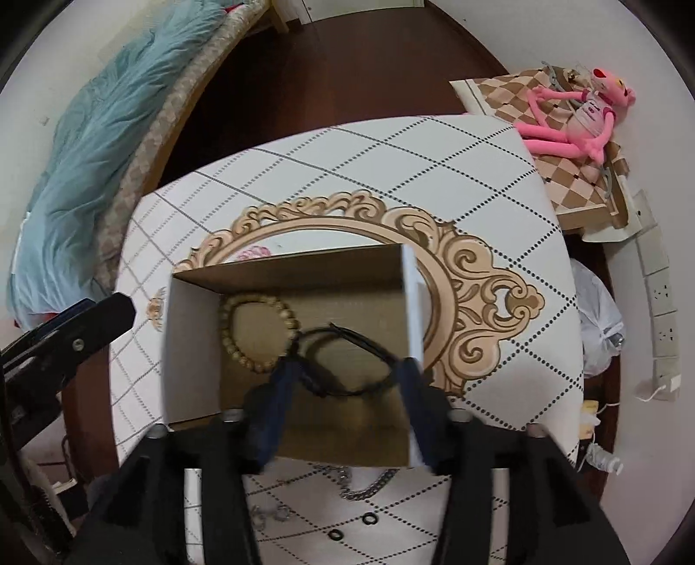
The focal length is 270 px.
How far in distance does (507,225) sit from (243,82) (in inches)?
63.58

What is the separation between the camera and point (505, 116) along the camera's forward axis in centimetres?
43.6

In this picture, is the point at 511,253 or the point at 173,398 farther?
the point at 511,253

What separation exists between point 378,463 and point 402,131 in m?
0.287

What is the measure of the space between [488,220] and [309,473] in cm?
26.2

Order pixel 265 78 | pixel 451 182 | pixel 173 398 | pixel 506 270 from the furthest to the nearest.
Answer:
1. pixel 265 78
2. pixel 451 182
3. pixel 506 270
4. pixel 173 398

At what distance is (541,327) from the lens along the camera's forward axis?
0.170 metres

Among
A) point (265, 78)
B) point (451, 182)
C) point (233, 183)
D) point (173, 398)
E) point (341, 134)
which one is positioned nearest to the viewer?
point (173, 398)

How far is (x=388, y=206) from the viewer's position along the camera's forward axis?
0.221m

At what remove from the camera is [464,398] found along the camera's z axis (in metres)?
0.175

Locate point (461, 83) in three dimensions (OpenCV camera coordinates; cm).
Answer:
(30.7, -55.9, 49.2)

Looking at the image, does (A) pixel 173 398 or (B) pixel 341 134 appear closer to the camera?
(A) pixel 173 398

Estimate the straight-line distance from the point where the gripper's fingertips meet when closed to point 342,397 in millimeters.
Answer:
78

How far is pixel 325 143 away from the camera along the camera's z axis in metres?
0.255

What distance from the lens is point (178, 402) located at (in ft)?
0.543

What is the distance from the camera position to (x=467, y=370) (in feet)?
0.586

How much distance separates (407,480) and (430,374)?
3.52 inches

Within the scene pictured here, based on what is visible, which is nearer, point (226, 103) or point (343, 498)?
point (343, 498)

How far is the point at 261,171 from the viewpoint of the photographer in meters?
0.267

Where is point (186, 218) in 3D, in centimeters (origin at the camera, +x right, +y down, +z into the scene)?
(-20.0, -9.6, 28.3)

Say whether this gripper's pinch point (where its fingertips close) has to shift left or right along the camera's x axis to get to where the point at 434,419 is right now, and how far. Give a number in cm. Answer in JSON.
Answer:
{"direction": "right", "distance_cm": 2.8}

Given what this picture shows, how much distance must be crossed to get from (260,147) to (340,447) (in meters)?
0.320

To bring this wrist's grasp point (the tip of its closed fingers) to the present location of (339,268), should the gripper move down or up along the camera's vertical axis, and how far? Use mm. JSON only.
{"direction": "up", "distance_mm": 54}

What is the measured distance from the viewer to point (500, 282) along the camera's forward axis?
186mm

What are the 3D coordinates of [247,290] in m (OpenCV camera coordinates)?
(-0.084, -0.004, 0.221)

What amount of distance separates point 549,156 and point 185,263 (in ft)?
2.312

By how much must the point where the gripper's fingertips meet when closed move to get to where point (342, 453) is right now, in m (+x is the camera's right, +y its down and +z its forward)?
(-0.003, 0.056, 0.008)
